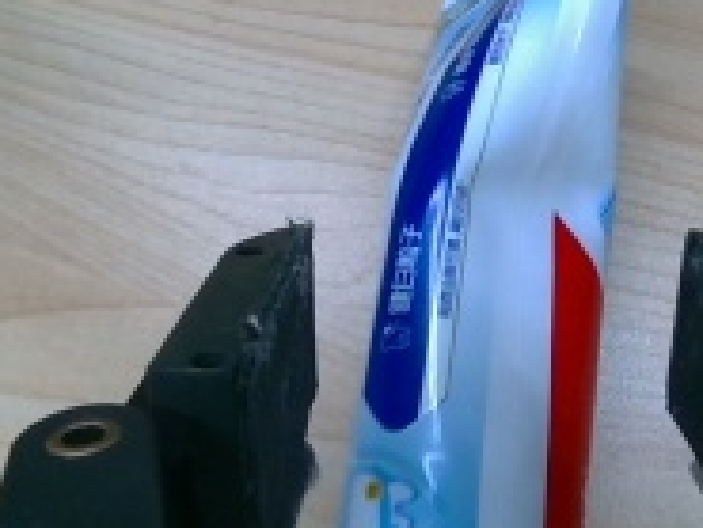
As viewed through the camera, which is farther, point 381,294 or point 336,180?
point 336,180

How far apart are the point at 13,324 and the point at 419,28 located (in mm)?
113

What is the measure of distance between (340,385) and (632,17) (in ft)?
0.372

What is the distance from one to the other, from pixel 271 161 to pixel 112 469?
12.8cm

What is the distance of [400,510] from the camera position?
0.115 meters

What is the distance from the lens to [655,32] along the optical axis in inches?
7.54

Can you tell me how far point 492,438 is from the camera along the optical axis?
11.8 cm

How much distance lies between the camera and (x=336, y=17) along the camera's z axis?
20.4cm

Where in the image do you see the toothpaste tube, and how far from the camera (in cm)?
(488,324), 12.5 cm

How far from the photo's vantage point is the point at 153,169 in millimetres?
192

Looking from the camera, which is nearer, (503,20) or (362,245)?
(503,20)

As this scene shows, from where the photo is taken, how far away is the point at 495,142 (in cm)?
13.6

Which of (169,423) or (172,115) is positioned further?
(172,115)

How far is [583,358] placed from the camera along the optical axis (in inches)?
5.04

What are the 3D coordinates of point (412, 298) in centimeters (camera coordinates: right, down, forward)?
(1.0, 0.5, 12.7)

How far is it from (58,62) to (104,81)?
0.55 inches

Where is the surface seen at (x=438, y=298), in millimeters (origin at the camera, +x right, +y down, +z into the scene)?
(14, 5, 126)

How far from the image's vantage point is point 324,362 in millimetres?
168
